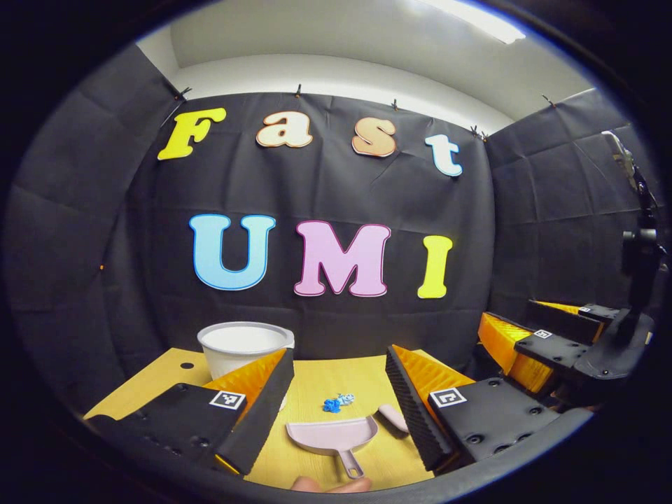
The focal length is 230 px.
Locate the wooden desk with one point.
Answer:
(308, 463)

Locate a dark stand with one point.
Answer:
[637, 280]

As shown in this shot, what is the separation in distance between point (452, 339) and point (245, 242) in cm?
87.1

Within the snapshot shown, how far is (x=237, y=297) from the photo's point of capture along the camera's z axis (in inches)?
24.77

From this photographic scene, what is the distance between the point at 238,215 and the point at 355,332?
57.1 cm

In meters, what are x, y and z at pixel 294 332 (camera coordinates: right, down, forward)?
(-0.133, 0.291, 0.661)

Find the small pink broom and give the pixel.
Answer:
(392, 416)

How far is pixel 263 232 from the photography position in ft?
2.14

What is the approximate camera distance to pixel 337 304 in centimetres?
68.6

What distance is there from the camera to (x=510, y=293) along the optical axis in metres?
0.67

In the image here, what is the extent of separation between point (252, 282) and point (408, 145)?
2.651 feet

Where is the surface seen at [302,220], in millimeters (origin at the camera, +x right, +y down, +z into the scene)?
(-105, -110, 680)

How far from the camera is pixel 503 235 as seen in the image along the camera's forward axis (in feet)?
2.37

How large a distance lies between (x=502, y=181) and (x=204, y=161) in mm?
1173

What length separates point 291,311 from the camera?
25.96 inches

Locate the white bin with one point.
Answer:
(243, 346)

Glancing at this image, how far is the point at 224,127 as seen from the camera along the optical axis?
630 millimetres

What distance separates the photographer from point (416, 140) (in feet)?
2.55

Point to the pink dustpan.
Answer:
(332,435)
